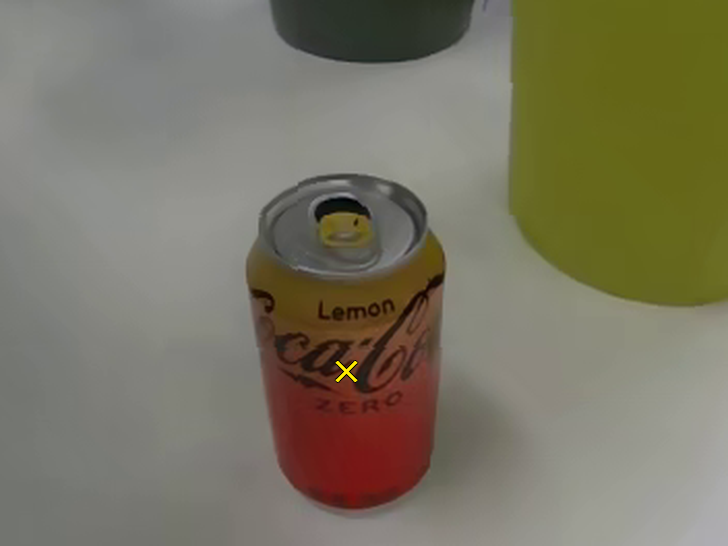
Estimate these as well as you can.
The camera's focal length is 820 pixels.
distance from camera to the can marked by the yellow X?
26.4 centimeters
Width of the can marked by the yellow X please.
6.2 centimeters
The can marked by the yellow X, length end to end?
12.9 centimeters
